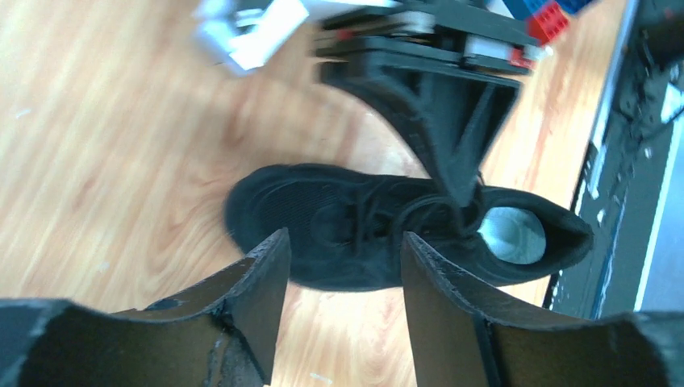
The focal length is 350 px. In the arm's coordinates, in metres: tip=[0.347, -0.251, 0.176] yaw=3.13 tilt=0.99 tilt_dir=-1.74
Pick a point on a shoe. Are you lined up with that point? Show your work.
Shoe: pixel (345, 210)
Spot straight below the gripper: (313, 232)
Error right in the picture ≈ 0.023 m
Error up in the picture ≈ 0.015 m
Picture right, in the arm's axes = (cos(yaw), sin(yaw)) = (cos(3.13), sin(3.13)) = (-1.000, 0.012)
Picture up, in the arm's axes = (-sin(yaw), cos(yaw)) = (-0.012, -1.000)
Move = error right · picture right + error up · picture up = 0.023 · (-1.000, 0.012) + 0.015 · (-0.012, -1.000) = (-0.023, -0.015) m
New position = tip + move = (0.347, -0.251) + (-0.023, -0.015) = (0.324, -0.266) m
Distance to move = √((-0.023)² + (-0.015)²) = 0.027 m
Lined up (within 0.02 m)? 0.027 ≥ 0.02, so no
